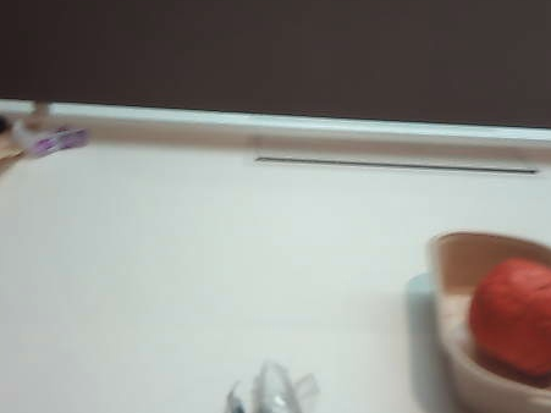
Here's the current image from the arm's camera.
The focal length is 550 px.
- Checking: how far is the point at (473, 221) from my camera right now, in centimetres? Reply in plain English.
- The point at (473, 221) lies at roughly 59.5 cm from the camera.
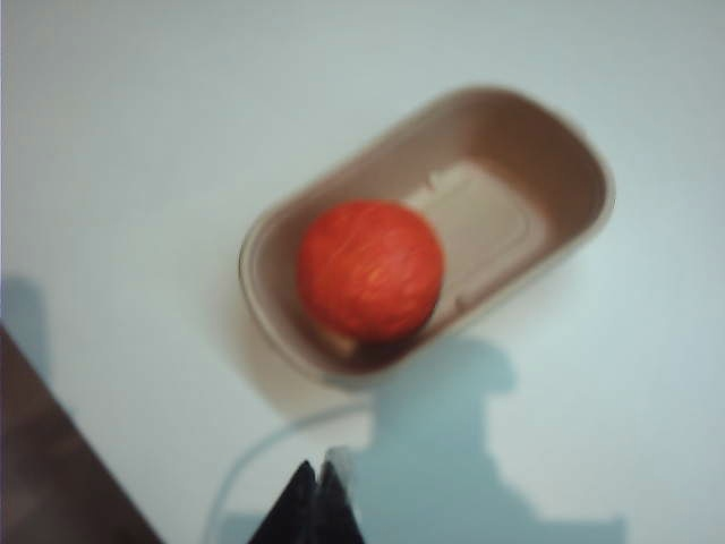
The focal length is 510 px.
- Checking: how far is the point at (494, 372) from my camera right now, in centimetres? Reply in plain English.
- The point at (494, 372) lies at roughly 27.5 cm from the camera.
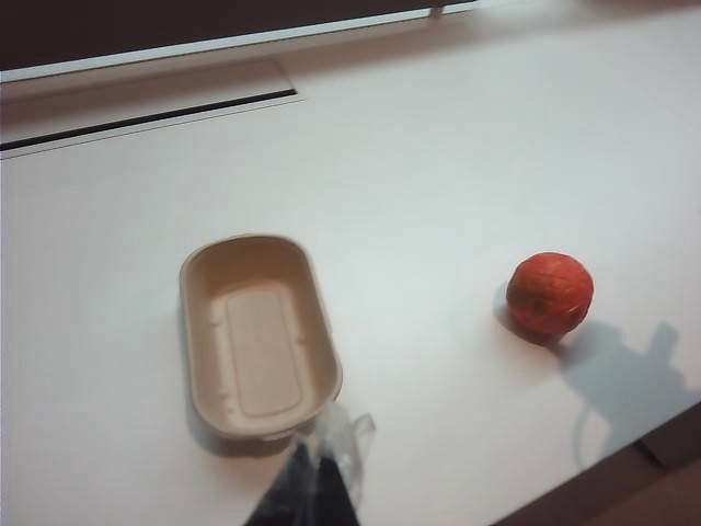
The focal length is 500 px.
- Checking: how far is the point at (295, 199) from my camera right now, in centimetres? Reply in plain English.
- The point at (295, 199) lies at roughly 57.6 cm from the camera.
